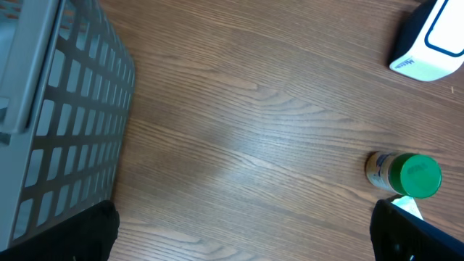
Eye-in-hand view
Measure the straight-line distance from the jar at x=404, y=173 to the grey slatted basket at x=68, y=69. Answer in cm. Digits only. 42.5
Does the width of the jar exceed 15 cm? (Y/N) N.
How far is the jar from where the picture was taken in cm? Digits only. 34.3
